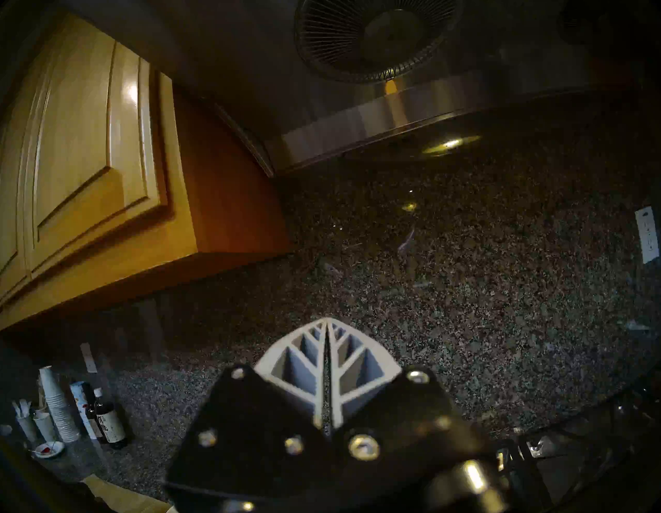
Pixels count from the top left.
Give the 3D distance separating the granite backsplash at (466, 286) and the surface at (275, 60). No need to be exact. 18in.
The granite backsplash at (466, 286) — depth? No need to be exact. 18in.
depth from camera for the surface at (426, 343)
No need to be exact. 19in.
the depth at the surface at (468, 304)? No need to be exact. 18in.
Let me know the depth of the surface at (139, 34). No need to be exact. 7in.
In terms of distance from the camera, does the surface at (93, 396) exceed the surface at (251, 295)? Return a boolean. True
